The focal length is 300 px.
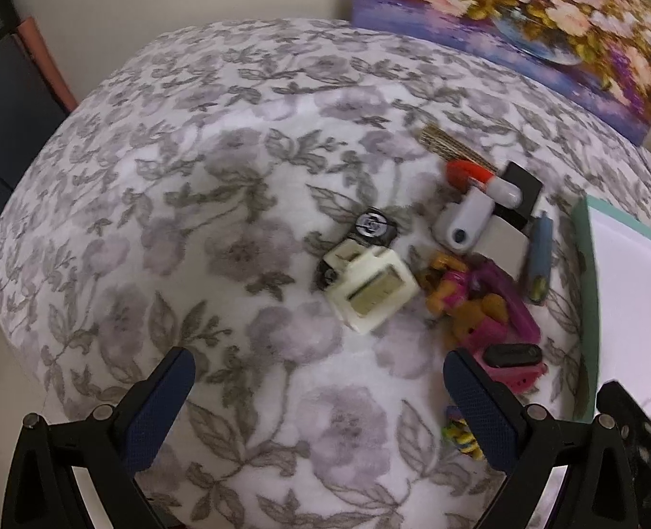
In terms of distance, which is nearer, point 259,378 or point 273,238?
point 259,378

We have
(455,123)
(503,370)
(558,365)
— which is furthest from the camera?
(455,123)

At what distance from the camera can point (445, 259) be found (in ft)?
0.636

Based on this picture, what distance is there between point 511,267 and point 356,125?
0.202m

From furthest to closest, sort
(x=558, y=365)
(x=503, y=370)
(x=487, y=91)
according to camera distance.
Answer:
1. (x=487, y=91)
2. (x=558, y=365)
3. (x=503, y=370)

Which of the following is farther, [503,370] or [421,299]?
[421,299]

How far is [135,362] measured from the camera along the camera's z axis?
0.637 feet

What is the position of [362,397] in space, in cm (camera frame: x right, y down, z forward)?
(2.5, 8.8, 18.2)

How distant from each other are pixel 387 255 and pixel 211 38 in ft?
1.827

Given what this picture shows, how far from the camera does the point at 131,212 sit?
253 mm

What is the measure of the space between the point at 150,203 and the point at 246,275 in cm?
13.9

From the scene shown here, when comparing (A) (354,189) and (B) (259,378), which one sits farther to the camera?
(A) (354,189)

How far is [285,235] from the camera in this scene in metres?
0.232

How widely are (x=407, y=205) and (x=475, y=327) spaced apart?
118 mm

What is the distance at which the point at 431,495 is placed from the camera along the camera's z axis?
148mm

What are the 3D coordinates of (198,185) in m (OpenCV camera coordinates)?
(-0.122, -0.076, 0.258)

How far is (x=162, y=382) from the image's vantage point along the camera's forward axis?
7.9 centimetres

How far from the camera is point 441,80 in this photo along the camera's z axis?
31.1 cm

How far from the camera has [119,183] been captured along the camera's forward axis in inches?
10.67

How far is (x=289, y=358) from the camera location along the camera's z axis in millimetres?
194

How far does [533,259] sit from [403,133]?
17.7 centimetres

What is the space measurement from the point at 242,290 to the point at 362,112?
0.730 feet

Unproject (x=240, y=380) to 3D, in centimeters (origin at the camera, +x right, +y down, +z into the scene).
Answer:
(-5.9, 8.1, 18.9)
